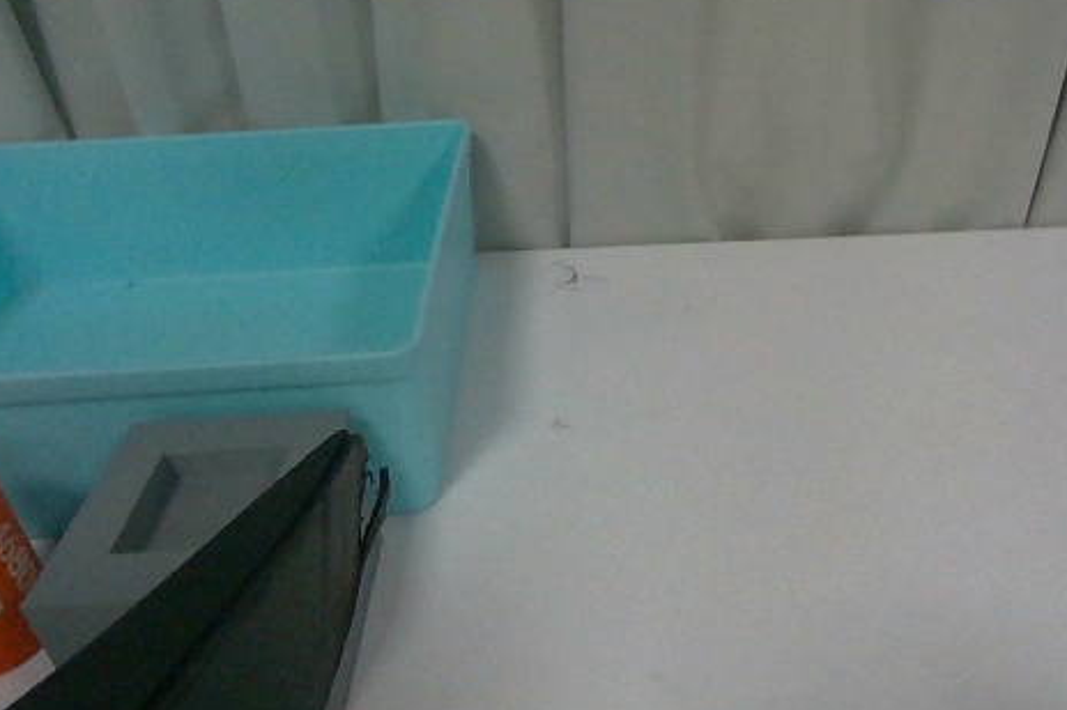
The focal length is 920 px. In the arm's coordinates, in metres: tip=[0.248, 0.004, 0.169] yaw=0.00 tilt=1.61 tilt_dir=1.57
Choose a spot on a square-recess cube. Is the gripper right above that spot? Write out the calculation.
Square-recess cube: pixel (178, 525)
Where the gripper would land: below the picture
Error right in the picture ≈ -0.186 m
Error up in the picture ≈ 0.176 m
Picture right, in the arm's axes = (cos(yaw), sin(yaw)) = (cos(0.00), sin(0.00)) = (1.000, 0.000)
Picture up, in the arm's axes = (-sin(yaw), cos(yaw)) = (0.000, 1.000)
Move = error right · picture right + error up · picture up = -0.186 · (1.000, 0.000) + 0.176 · (0.000, 1.000) = (-0.186, 0.176) m
Target = tip + move = (0.248, 0.004) + (-0.186, 0.176) = (0.062, 0.180) m
Distance to move = √((-0.186)² + 0.176²) = 0.256 m
Lined up (within 0.02 m)? 0.256 ≥ 0.02, so no
